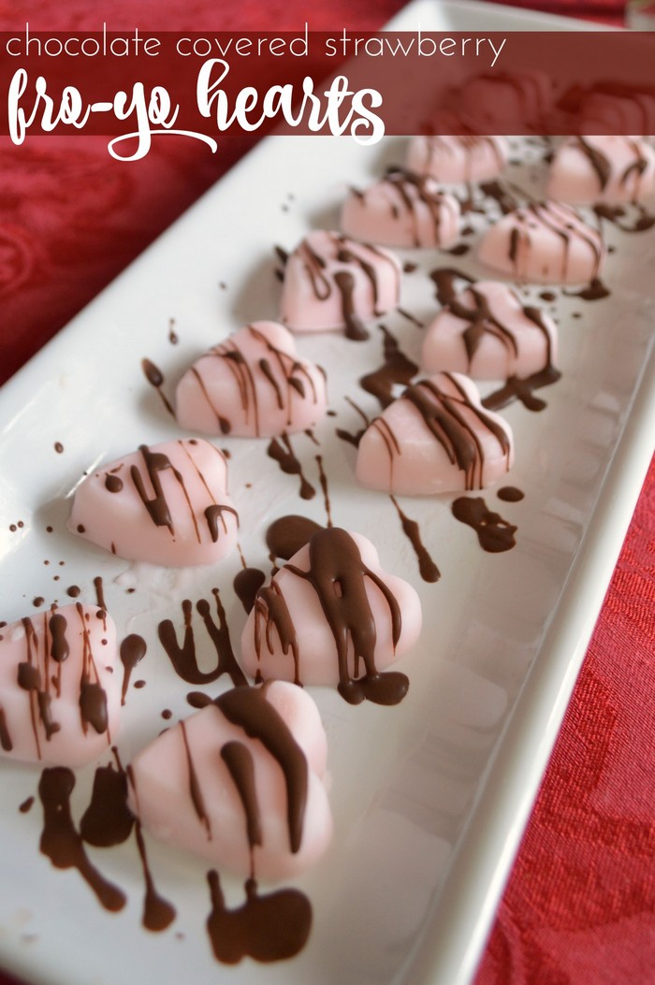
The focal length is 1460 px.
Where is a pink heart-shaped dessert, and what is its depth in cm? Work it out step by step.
Pixel: (240, 783)
Endpoints: (130, 797), (323, 772)
Apparent size = sqrt((323 - 130)**2 + (797 - 772)**2) = 195 px
True size ~ 3.0 cm
Depth = focal length * true size / apparent size = 1460 * 3.0 / 195 = 22.5 cm
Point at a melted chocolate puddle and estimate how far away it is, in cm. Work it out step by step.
Pixel: (69, 836)
Endpoints: (41, 774), (112, 911)
Apparent size = sqrt((112 - 41)**2 + (911 - 774)**2) = 154 px
True size ~ 2.4 cm
Depth = focal length * true size / apparent size = 1460 * 2.4 / 154 = 22.8 cm
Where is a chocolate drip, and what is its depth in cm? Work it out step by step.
Pixel: (353, 615)
Endpoints: (323, 531), (382, 702)
Apparent size = sqrt((382 - 323)**2 + (702 - 531)**2) = 181 px
True size ~ 3.1 cm
Depth = focal length * true size / apparent size = 1460 * 3.1 / 181 = 25.0 cm
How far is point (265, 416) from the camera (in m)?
0.30
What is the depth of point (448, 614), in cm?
26.3
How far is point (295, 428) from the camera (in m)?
0.30
